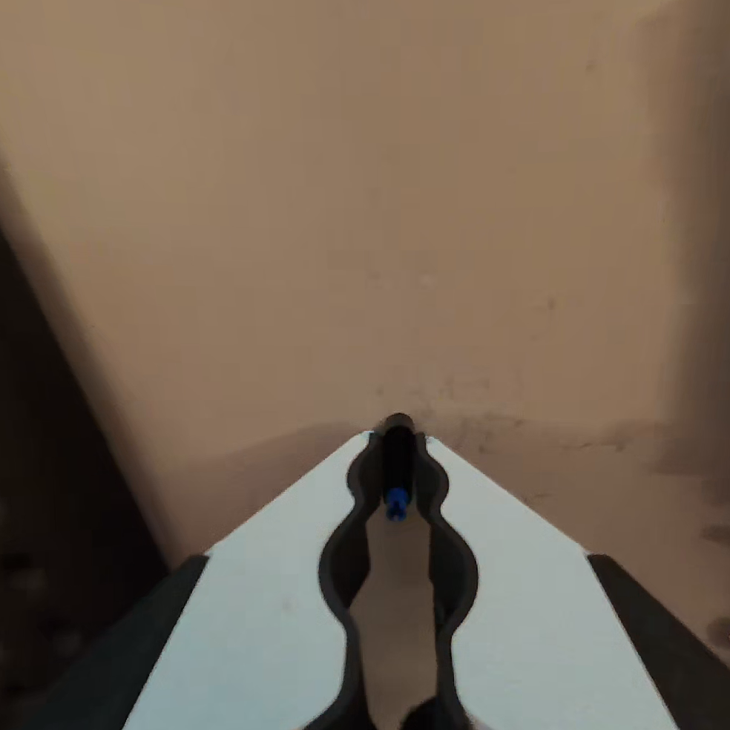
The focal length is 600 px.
| point column 276, row 461 distance from lens (cm) | 16.0 |
| range to point column 665, row 536 (cm) | 15.1 |
| nearer item, point column 35, row 640 vs point column 712, row 264 | point column 712, row 264 |
| sensor-to-point column 577, row 725 distance (cm) | 5.9 |
| point column 10, row 288 depth (cm) | 14.8 |
| Euclidean point column 35, row 640–point column 712, row 264 (cm) | 19.8 |
| point column 524, row 87 distance to camera (cm) | 13.0 |
